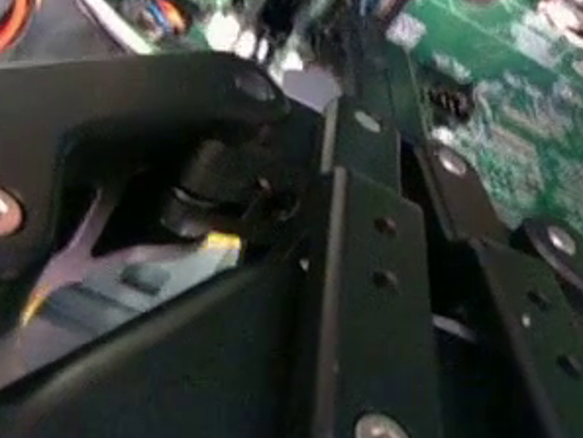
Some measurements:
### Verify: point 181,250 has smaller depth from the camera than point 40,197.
No

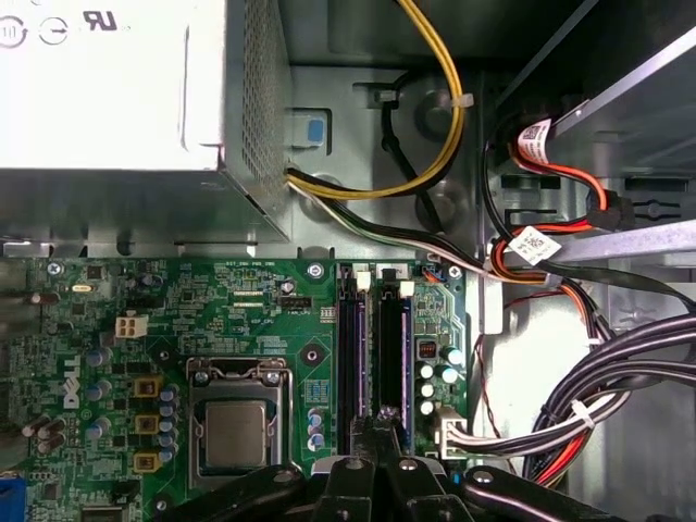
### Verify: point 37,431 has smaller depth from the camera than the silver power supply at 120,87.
No

